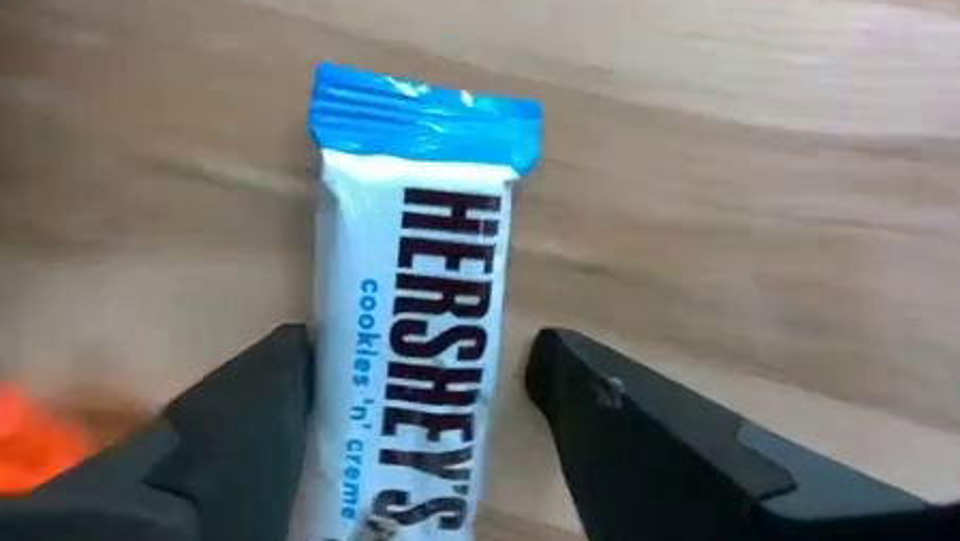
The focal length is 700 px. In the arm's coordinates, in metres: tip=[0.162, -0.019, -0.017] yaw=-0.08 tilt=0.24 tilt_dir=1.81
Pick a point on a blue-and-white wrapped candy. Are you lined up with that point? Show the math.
Blue-and-white wrapped candy: pixel (413, 364)
Going straight down, the gripper lands at: (442, 362)
Offset right in the picture ~ -0.004 m
Offset up in the picture ~ 0.005 m
Picture right, in the arm's axes = (cos(yaw), sin(yaw)) = (cos(-0.08), sin(-0.08)) = (0.997, -0.080)
Picture up, in the arm's axes = (-sin(yaw), cos(yaw)) = (0.080, 0.997)
Move = offset right * picture right + offset up * picture up = -0.004 * (0.997, -0.080) + 0.005 * (0.080, 0.997) = (-0.004, 0.005) m
Target = tip + move = (0.162, -0.019) + (-0.004, 0.005) = (0.158, -0.014) m
Length of the move = sqrt((-0.004)**2 + 0.005**2) = 0.006 m
Lined up (within 0.02 m)? 0.006 < 0.02, so yes
